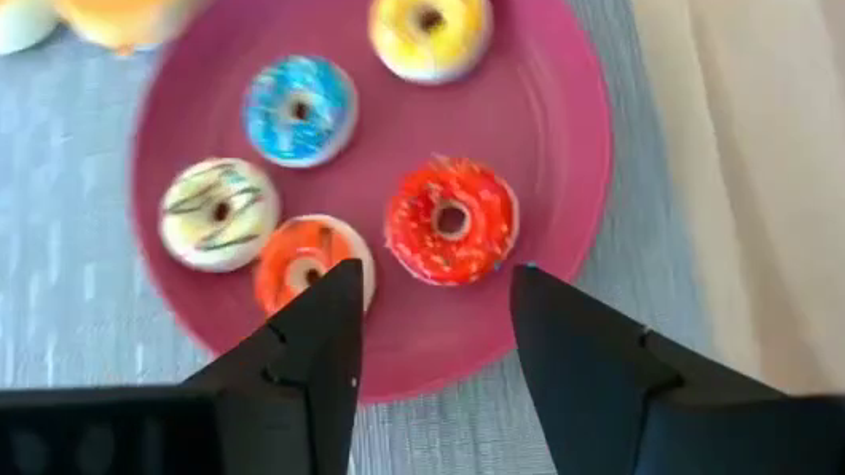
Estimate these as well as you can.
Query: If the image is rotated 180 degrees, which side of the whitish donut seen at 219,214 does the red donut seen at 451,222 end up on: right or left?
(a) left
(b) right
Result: a
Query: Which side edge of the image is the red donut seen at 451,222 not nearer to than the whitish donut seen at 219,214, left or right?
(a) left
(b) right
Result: a
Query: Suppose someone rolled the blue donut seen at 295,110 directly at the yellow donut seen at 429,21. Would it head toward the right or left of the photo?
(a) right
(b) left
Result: a
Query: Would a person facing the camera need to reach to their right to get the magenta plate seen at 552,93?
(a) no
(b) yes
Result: a
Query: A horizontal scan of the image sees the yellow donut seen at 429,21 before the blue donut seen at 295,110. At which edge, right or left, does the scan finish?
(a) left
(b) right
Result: a
